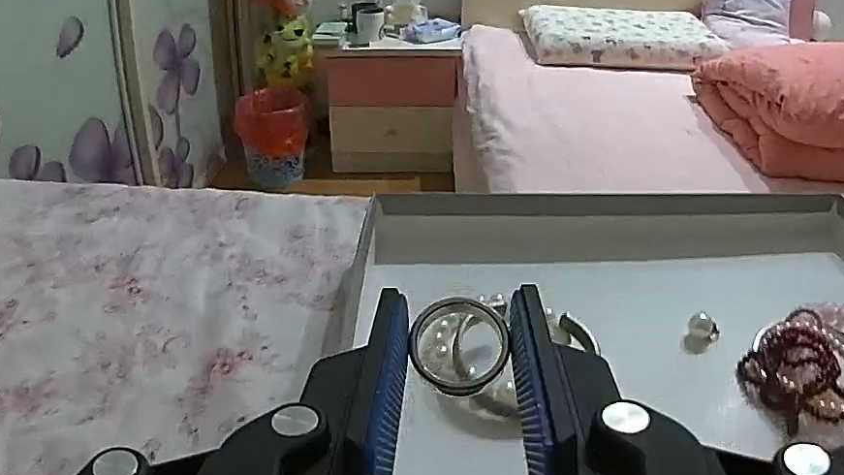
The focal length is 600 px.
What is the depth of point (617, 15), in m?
2.02
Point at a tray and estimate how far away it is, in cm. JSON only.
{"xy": [631, 263], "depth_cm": 34.3}
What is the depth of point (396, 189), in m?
1.98
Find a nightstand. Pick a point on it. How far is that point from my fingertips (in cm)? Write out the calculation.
Where the fingertips would meet: at (458, 311), depth ≈ 13.1 cm
Nightstand: at (389, 92), depth ≈ 197.6 cm
Forward = object depth − fingertip depth = 197.6 − 13.1 = 184.5 cm
Right of the fingertips ≈ -23.6 cm
Down from the fingertips ≈ -24.3 cm
Distance = √(forward² + right² + down²) = √(184.5² + (-23.6)² + (-24.3)²) = 187.6 cm
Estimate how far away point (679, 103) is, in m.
1.55
